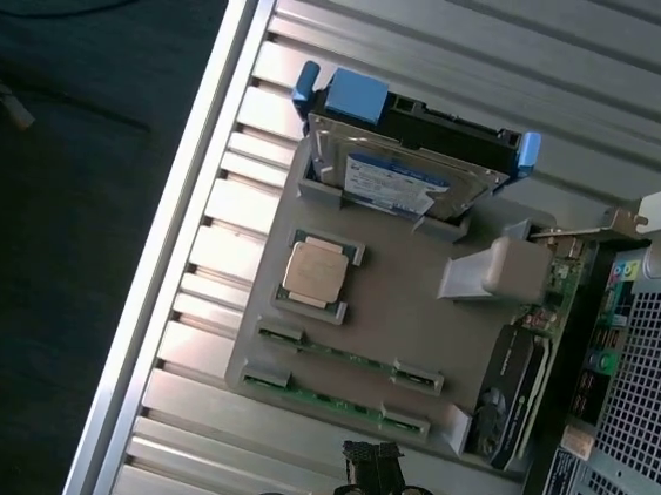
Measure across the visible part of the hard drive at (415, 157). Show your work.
Physical size: about 10.5 cm
Endpoints: (304, 120), (502, 186)
Size in the image = sqrt((502 - 304)^2 + (186 - 120)^2) = 209 px
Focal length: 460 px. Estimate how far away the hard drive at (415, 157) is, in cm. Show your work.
Depth = focal length * physical size / size in the image = 460 * 10.5 / 209 = 23.1 cm
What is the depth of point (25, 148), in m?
1.21
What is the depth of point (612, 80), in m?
0.38
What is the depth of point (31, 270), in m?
1.20
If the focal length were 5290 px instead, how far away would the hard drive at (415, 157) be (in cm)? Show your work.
Depth = focal length * physical size / size in the image = 5290 * 10.5 / 209 = 265.8 cm
